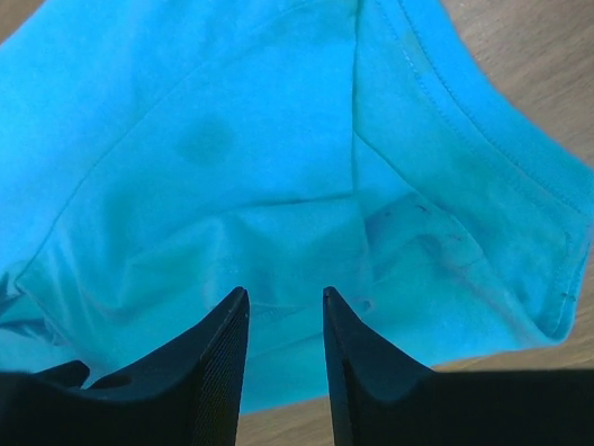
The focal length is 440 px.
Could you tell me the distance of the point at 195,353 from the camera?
0.091 metres

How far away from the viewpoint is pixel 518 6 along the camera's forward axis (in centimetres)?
16.7

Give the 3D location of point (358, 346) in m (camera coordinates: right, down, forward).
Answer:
(0.013, 0.026, 0.094)

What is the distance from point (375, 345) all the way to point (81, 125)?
181 millimetres

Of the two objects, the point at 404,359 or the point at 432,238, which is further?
the point at 432,238

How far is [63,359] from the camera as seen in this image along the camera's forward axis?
244 millimetres

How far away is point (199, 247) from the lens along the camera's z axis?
0.654 feet

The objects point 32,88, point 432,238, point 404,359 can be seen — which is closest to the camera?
point 404,359

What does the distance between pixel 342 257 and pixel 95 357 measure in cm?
14.5

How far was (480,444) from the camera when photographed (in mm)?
30

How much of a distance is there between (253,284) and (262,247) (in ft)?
0.058

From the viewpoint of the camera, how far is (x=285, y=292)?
190 millimetres

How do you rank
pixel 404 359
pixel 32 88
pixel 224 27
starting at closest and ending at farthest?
pixel 404 359
pixel 224 27
pixel 32 88

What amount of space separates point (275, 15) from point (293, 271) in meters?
0.104

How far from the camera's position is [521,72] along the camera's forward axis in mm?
172

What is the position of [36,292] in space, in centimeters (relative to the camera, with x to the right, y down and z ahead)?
(-13.0, 3.5, 21.9)

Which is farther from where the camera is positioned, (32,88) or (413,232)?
(32,88)

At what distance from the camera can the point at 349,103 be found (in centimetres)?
18.4

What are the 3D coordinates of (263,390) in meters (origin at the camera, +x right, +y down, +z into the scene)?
(-0.017, 0.084, 0.219)

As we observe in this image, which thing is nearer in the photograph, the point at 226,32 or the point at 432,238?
the point at 432,238

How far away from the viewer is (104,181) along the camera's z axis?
0.212 meters

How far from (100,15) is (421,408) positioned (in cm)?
21.6

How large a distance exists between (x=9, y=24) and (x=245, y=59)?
122 mm
